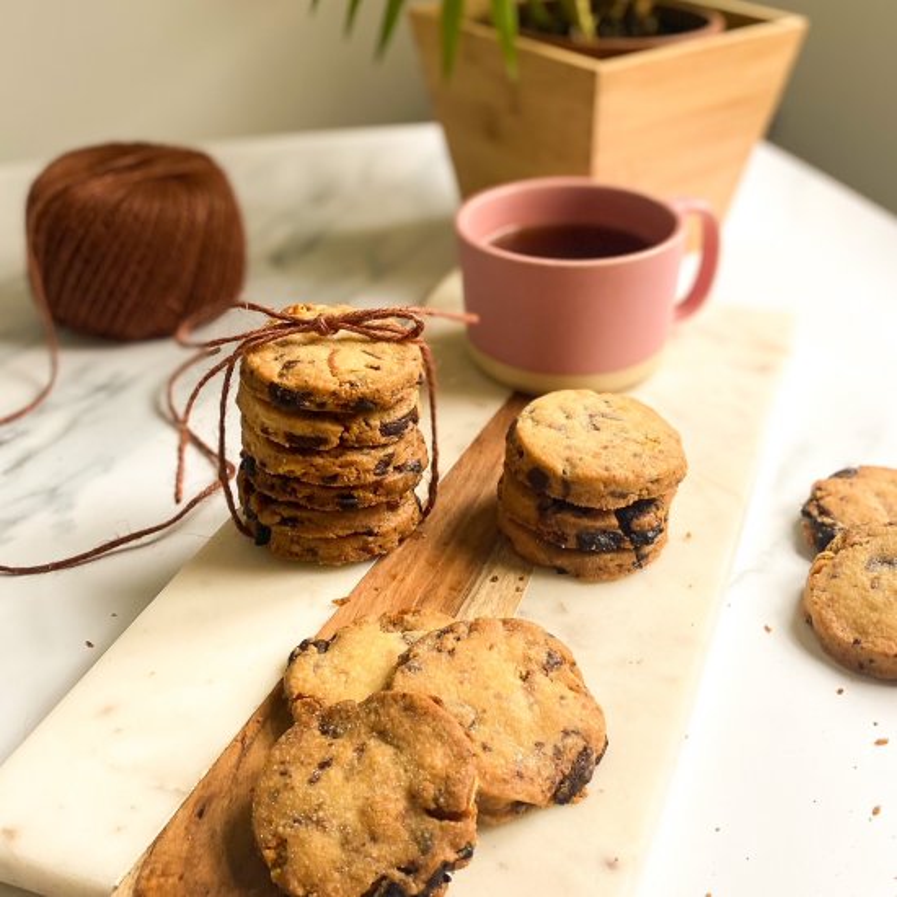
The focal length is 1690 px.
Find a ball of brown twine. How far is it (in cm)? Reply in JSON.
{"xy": [134, 240], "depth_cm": 68.3}
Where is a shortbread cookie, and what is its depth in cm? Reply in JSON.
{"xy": [511, 710], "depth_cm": 50.8}
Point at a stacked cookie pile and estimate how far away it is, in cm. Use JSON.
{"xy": [331, 442], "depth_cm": 54.6}
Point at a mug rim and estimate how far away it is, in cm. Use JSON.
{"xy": [560, 183], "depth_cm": 68.9}
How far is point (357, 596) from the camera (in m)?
0.566
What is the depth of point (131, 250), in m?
0.685
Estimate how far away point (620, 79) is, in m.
0.689
